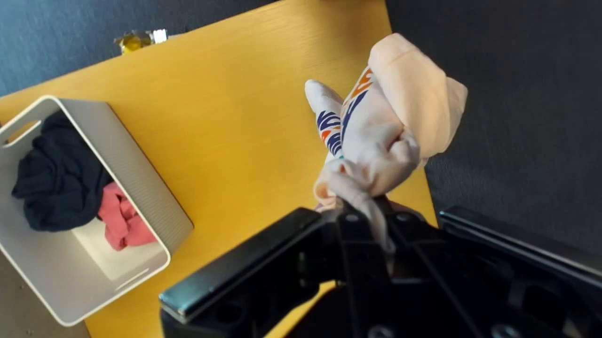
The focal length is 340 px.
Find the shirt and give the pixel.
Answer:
(416, 94)

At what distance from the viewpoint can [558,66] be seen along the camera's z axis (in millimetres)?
1443

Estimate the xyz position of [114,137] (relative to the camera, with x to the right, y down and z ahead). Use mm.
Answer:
(-384, -65, 709)

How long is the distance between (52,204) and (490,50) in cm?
161.2

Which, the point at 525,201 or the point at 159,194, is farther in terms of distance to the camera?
the point at 525,201

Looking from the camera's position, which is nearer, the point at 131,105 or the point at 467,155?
the point at 131,105

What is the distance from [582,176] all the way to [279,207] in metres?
1.48

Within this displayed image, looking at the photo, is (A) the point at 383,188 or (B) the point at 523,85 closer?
(A) the point at 383,188

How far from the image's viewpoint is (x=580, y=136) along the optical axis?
1491 millimetres

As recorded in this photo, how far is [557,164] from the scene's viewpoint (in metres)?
1.52

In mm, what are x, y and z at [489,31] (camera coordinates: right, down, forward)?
(785, -578, 1439)

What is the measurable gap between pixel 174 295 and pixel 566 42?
1832mm

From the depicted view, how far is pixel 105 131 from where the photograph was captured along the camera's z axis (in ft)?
2.27

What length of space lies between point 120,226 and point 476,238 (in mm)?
770

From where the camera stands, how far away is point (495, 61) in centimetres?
146.1

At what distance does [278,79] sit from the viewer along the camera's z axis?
29.25 inches

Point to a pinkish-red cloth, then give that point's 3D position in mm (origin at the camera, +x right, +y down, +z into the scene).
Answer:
(123,220), at (-378, 110, 739)

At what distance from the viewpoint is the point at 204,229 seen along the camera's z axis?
0.83m

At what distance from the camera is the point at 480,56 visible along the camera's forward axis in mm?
1462
